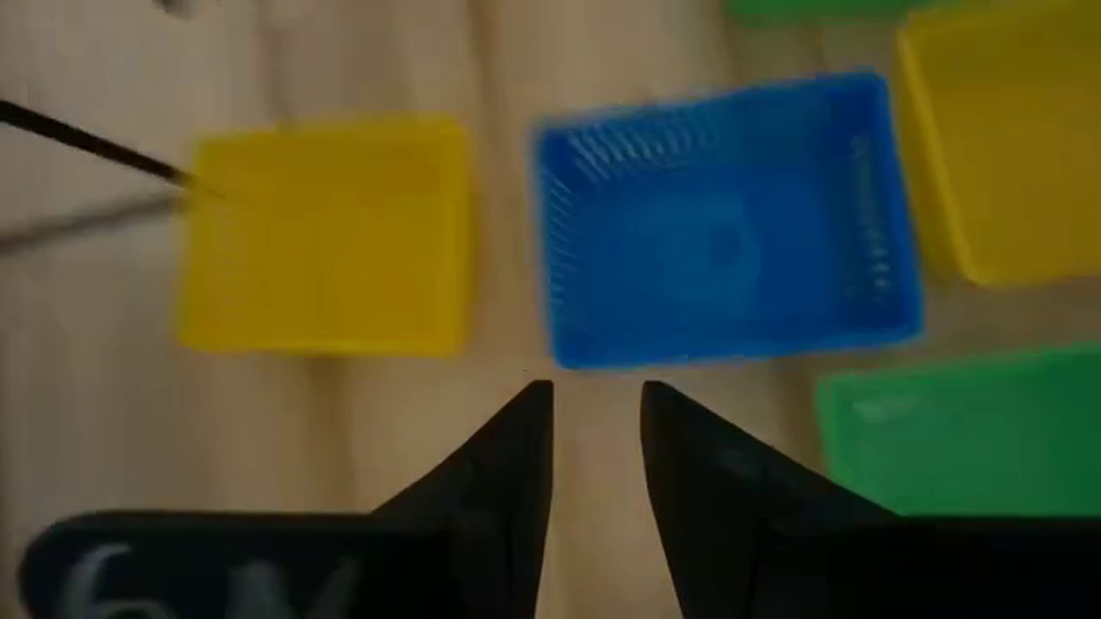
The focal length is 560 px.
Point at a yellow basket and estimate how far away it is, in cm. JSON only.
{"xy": [327, 267], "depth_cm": 31.5}
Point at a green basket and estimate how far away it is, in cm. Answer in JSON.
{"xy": [960, 439], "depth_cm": 26.1}
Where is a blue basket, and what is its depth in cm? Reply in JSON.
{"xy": [728, 246], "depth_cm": 28.2}
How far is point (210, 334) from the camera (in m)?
0.276
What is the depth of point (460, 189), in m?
0.267
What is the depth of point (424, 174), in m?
0.289
